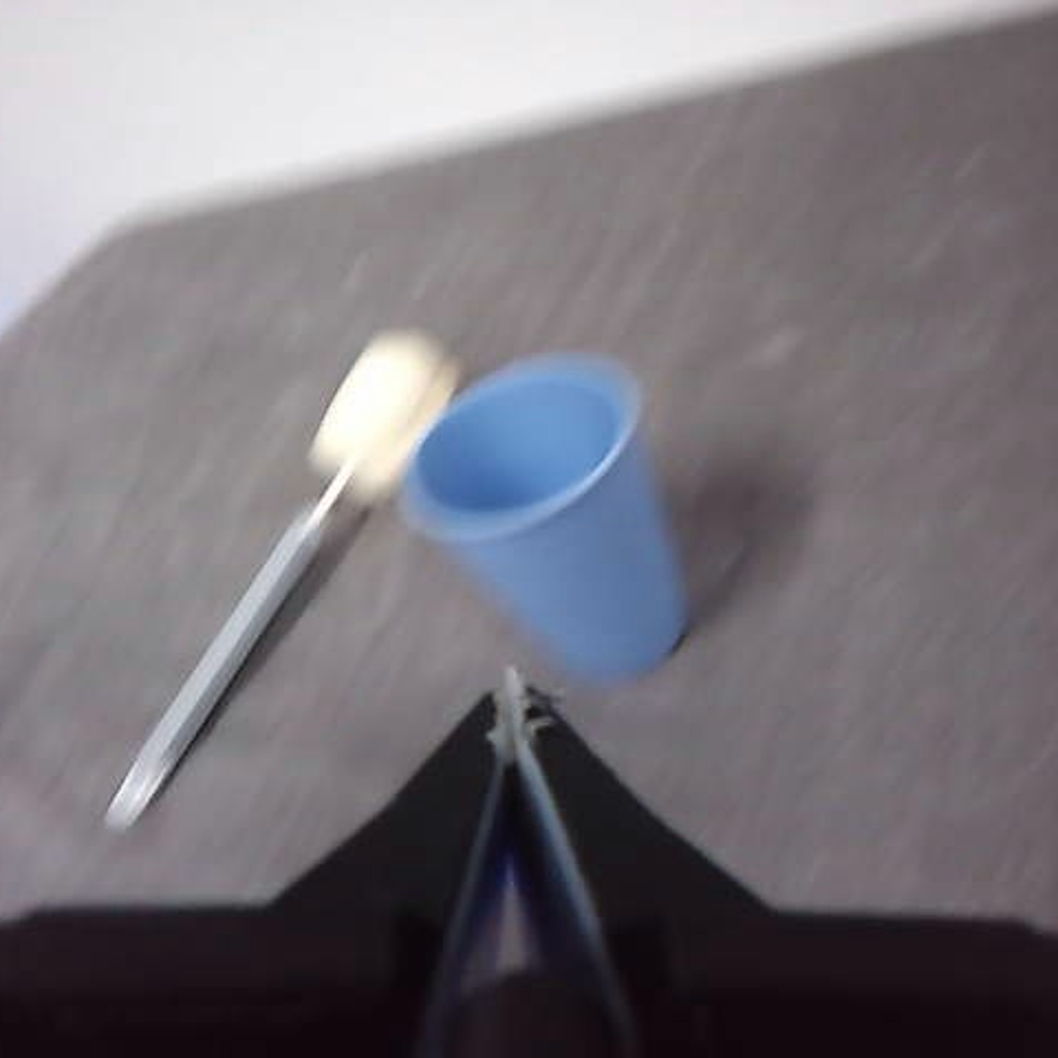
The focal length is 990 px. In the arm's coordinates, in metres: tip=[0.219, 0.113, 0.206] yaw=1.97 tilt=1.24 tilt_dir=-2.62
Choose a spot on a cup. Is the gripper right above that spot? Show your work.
Cup: at (549, 510)
Spot straight below the gripper: below the picture
Error right in the picture ≈ -0.019 m
Error up in the picture ≈ 0.144 m
Picture right, in the arm's axes = (cos(yaw), sin(yaw)) = (cos(1.97), sin(1.97)) = (-0.389, 0.921)
Picture up, in the arm's axes = (-sin(yaw), cos(yaw)) = (-0.921, -0.389)
Move = error right · picture right + error up · picture up = -0.019 · (-0.389, 0.921) + 0.144 · (-0.921, -0.389) = (-0.125, -0.074) m
Target = tip + move = (0.219, 0.113) + (-0.125, -0.074) = (0.094, 0.039) m
Length of the move = √((-0.125)² + (-0.074)²) = 0.145 m
Lined up (within 0.02 m)? 0.145 ≥ 0.02, so no
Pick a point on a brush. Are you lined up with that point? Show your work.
Brush: at (278, 591)
Spot straight below the gripper: below the picture
Error right in the picture ≈ -0.188 m
Error up in the picture ≈ 0.261 m
Picture right, in the arm's axes = (cos(yaw), sin(yaw)) = (cos(1.97), sin(1.97)) = (-0.389, 0.921)
Picture up, in the arm's axes = (-sin(yaw), cos(yaw)) = (-0.921, -0.389)
Move = error right · picture right + error up · picture up = -0.188 · (-0.389, 0.921) + 0.261 · (-0.921, -0.389) = (-0.167, -0.275) m
Target = tip + move = (0.219, 0.113) + (-0.167, -0.275) = (0.052, -0.162) m
Length of the move = √((-0.167)² + (-0.275)²) = 0.322 m
Lined up (within 0.02 m)? 0.322 ≥ 0.02, so no
